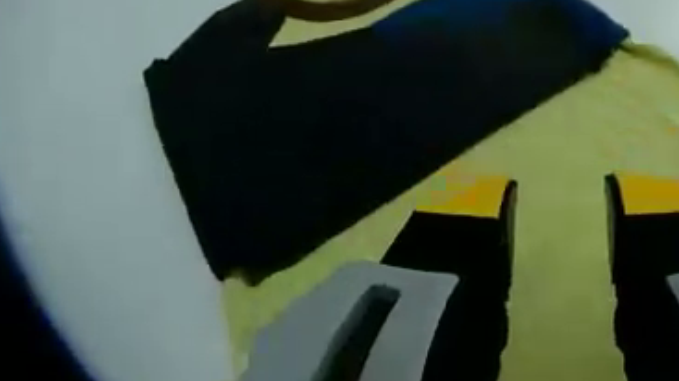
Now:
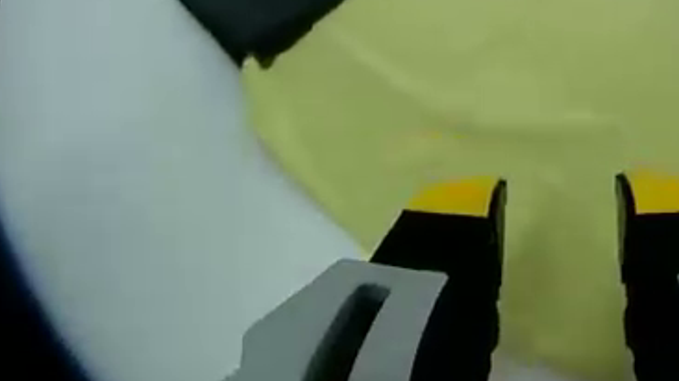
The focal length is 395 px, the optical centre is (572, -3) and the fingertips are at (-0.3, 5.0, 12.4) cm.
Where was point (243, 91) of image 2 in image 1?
[223, 315]
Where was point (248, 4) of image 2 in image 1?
[233, 178]
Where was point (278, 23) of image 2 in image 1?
[273, 229]
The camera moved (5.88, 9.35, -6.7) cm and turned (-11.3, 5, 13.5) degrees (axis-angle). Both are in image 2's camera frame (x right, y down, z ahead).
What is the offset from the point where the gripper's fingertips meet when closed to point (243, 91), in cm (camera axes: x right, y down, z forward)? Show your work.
In image 1: (223, 315)
Lens distortion: too large to triangulate
Estimated depth ≈ 15.7 cm
Right of the camera ≈ -18.3 cm
Down from the camera ≈ 5.2 cm
From the fingertips = (right, down, depth) - fingertips = (-18.3, 5.2, 15.7) - (-0.3, 5.0, 12.4) = (-18.0, 0.2, 3.3) cm
Between the fingers? no
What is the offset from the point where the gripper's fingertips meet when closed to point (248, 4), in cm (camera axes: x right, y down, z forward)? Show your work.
In image 1: (233, 178)
Lens distortion: too large to triangulate
Estimated depth ≈ 19.6 cm
Right of the camera ≈ -21.4 cm
Down from the camera ≈ 0.4 cm
From the fingertips = (right, down, depth) - fingertips = (-21.4, 0.4, 19.6) - (-0.3, 5.0, 12.4) = (-21.1, -4.6, 7.2) cm
Between the fingers? no
